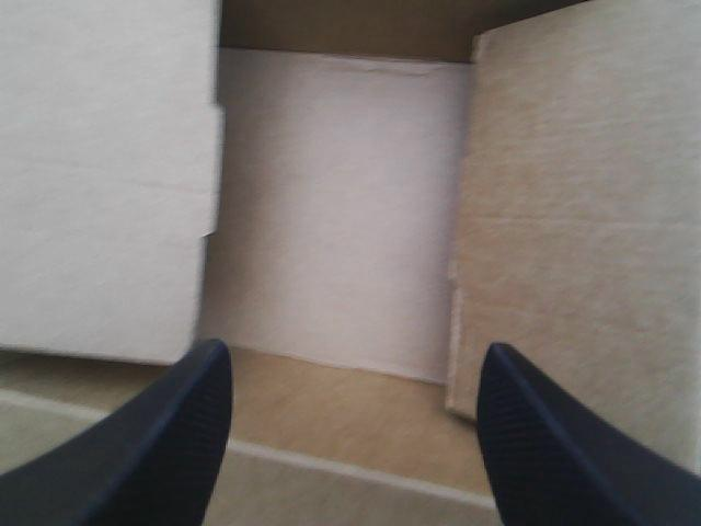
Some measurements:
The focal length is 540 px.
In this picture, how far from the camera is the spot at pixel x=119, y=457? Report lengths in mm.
about 74 mm

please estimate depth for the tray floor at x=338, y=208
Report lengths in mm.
about 300 mm

